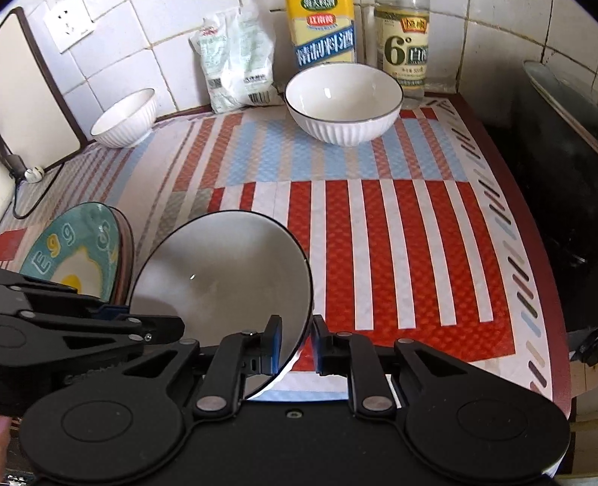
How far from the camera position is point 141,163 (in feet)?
1.099

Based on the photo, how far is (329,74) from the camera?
27.8 cm

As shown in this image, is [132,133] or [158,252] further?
[132,133]

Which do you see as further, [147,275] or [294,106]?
[294,106]

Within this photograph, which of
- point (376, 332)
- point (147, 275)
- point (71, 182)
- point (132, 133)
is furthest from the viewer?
point (71, 182)

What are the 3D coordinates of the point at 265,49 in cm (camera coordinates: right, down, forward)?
(-4.1, -25.2, 29.9)

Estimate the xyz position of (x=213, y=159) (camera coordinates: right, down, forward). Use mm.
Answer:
(-99, -98, 307)

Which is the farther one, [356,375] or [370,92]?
[370,92]

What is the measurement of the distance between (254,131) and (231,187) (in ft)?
0.311

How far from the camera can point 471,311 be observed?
7.02 inches

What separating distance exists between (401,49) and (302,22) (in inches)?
4.52

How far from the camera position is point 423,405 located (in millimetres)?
52

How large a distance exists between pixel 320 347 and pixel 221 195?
0.691ft

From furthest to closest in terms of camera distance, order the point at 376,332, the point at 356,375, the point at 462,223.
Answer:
1. the point at 462,223
2. the point at 376,332
3. the point at 356,375

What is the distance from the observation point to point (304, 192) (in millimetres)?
259

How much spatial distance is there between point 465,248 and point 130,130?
429 millimetres

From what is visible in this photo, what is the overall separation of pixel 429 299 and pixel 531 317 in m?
0.099

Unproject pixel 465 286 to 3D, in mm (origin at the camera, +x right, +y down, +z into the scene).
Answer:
(130, 32, 190)

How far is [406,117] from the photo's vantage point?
0.312 m

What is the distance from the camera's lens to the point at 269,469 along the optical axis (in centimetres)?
3.7

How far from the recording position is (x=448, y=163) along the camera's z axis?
26.1 cm

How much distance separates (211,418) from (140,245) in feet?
0.823

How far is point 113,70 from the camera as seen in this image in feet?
1.056
